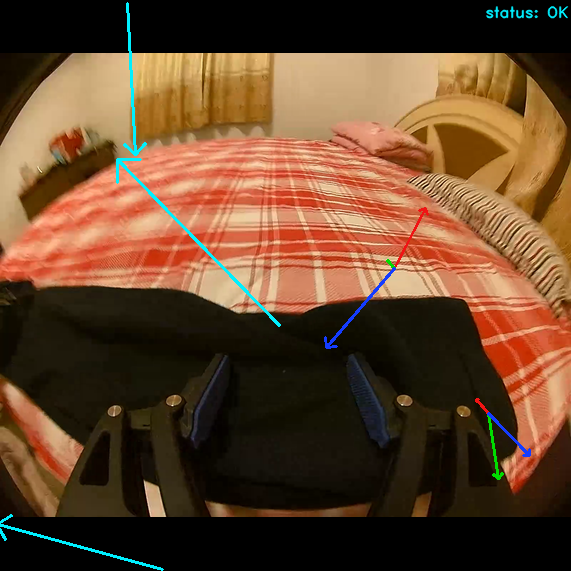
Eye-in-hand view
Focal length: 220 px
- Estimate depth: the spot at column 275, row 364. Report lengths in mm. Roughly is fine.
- Relative to the camera, the spot at column 275, row 364 sits at a depth of 118 millimetres.
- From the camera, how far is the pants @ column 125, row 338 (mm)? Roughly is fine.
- The scene depth at the pants @ column 125, row 338 is 111 millimetres.
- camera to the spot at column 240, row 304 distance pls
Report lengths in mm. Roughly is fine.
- Seen from the camera, the spot at column 240, row 304 lies at a depth of 162 millimetres.
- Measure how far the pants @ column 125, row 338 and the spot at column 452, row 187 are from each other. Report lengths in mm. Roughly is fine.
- The vector from the pants @ column 125, row 338 to the spot at column 452, row 187 has a length of 730 millimetres.
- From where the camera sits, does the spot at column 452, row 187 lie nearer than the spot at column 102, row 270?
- No
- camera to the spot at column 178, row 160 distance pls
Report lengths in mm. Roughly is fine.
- In camera coordinates, the spot at column 178, row 160 has a depth of 596 millimetres.
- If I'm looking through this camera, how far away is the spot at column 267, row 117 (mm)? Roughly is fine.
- Relative to the camera, the spot at column 267, row 117 sits at a depth of 1511 millimetres.
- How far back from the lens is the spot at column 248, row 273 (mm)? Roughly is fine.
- Seen from the camera, the spot at column 248, row 273 lies at a depth of 187 millimetres.
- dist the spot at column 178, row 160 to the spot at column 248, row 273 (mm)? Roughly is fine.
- A straight line from the spot at column 178, row 160 to the spot at column 248, row 273 would be 718 millimetres long.
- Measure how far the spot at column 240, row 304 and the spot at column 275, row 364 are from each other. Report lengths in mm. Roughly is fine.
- The 3D distance between the spot at column 240, row 304 and the spot at column 275, row 364 comes to 62 millimetres.
